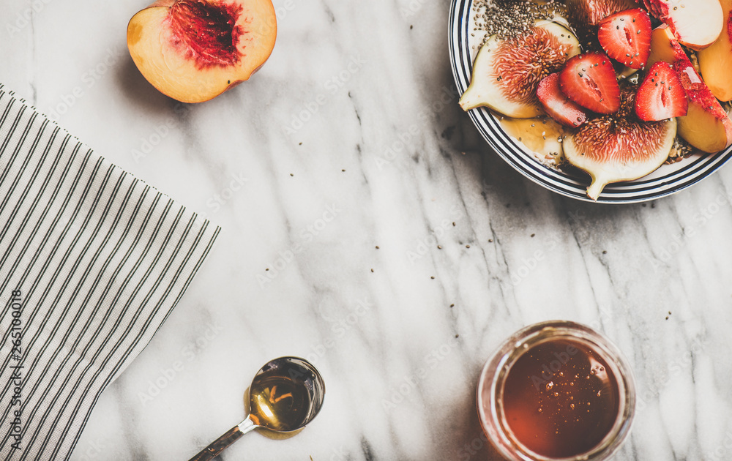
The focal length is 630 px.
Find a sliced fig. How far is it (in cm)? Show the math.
Pixel: (518, 69)
Opposite edges: (464, 109), (569, 31)
Span in pixels = sqrt((569 - 464)^2 + (109 - 31)^2) = 131 px
Real span ≈ 5.3 cm
Depth = focal length * real span / span in pixels = 630 * 5.3 / 131 = 25.5 cm
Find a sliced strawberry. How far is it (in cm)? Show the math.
Pixel: (591, 83)
Opposite edges: (569, 60), (617, 110)
Span in pixels = sqrt((617 - 569)^2 + (110 - 60)^2) = 69 px
Real span ≈ 2.7 cm
Depth = focal length * real span / span in pixels = 630 * 2.7 / 69 = 24.7 cm
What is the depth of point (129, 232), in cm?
25.3
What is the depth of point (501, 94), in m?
0.25
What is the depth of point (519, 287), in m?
0.27
